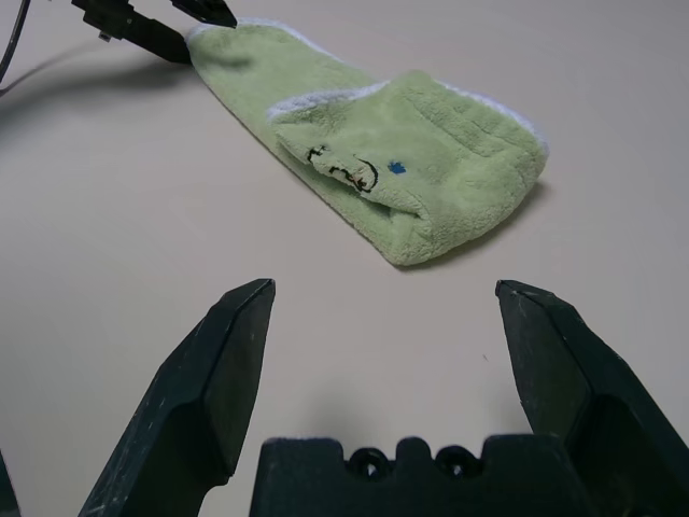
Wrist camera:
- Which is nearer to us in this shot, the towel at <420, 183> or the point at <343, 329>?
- Looking at the towel at <420, 183> and the point at <343, 329>, what sits nearer the lens is the point at <343, 329>.
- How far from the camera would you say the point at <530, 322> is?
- The point at <530, 322> sits 10 cm from the camera.
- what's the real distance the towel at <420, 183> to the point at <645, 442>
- Taking depth into account, the towel at <420, 183> and the point at <645, 442> are 18 cm apart.
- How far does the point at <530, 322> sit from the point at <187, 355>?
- The distance from the point at <187, 355> to the point at <530, 322> is 8 cm.
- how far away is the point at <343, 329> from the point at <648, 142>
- Measured in 3D, the distance from the point at <648, 142> to the point at <343, 329> is 29 cm.
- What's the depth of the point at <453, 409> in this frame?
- The z-distance from the camera to the point at <453, 409> is 18 cm.
